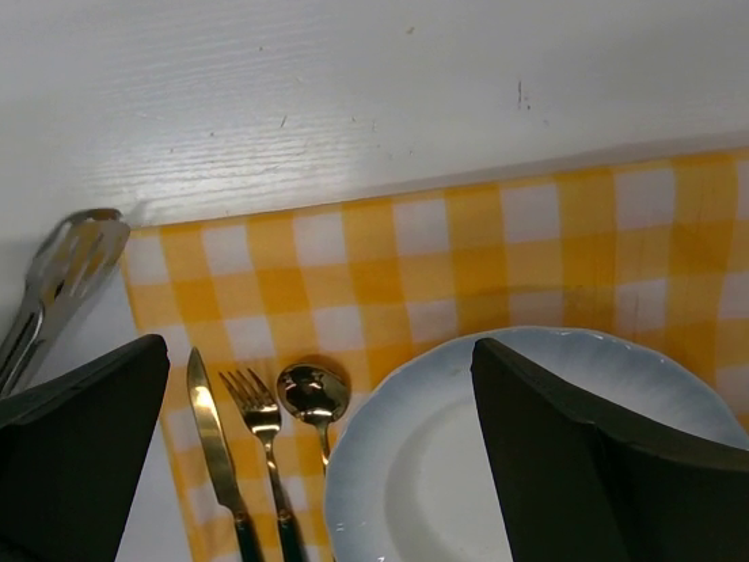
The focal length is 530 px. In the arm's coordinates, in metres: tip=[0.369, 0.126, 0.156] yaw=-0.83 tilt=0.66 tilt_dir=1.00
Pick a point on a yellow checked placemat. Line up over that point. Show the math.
Yellow checked placemat: pixel (641, 254)
Where the gripper would land: (374, 264)
Gap right in the image ~ 0.123 m
Gap up in the image ~ 0.010 m
Image right, in the arm's axes = (cos(yaw), sin(yaw)) = (cos(-0.83), sin(-0.83)) = (0.675, -0.738)
Image up, in the arm's axes = (-sin(yaw), cos(yaw)) = (0.738, 0.675)
Move = gap right * image right + gap up * image up = 0.123 * (0.675, -0.738) + 0.010 * (0.738, 0.675) = (0.090, -0.084) m
Goal = tip + move = (0.369, 0.126) + (0.090, -0.084) = (0.459, 0.042) m
Distance to move = sqrt(0.090**2 + (-0.084)**2) = 0.123 m
Lined up to begin with (within 0.02 m)? 0.123 >= 0.02, so no
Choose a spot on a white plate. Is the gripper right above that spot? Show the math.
White plate: pixel (414, 521)
Where the gripper would land: (374, 264)
Gap right in the image ~ 0.026 m
Gap up in the image ~ -0.145 m
Image right, in the arm's axes = (cos(yaw), sin(yaw)) = (cos(-0.83), sin(-0.83)) = (0.675, -0.738)
Image up, in the arm's axes = (-sin(yaw), cos(yaw)) = (0.738, 0.675)
Move = gap right * image right + gap up * image up = 0.026 * (0.675, -0.738) + (-0.145) * (0.738, 0.675) = (-0.089, -0.117) m
Goal = tip + move = (0.369, 0.126) + (-0.089, -0.117) = (0.280, 0.009) m
Distance to move = sqrt((-0.089)**2 + (-0.117)**2) = 0.147 m
Lined up (within 0.02 m)? 0.147 >= 0.02, so no
